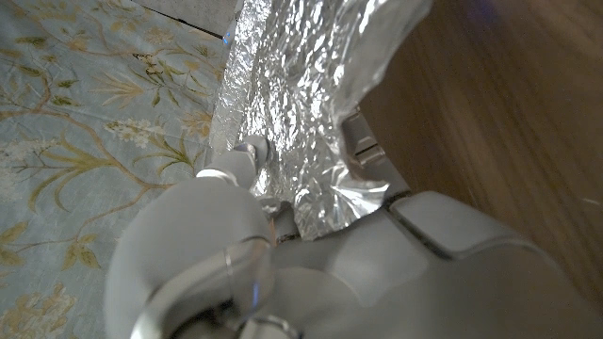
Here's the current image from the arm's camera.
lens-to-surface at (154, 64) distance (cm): 58.3
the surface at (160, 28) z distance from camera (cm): 65.5
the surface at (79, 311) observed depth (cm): 30.4
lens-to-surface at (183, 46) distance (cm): 66.3
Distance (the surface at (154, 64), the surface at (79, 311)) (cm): 54.8
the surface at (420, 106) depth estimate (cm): 21.0
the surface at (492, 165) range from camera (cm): 15.1
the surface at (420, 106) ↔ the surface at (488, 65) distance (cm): 5.5
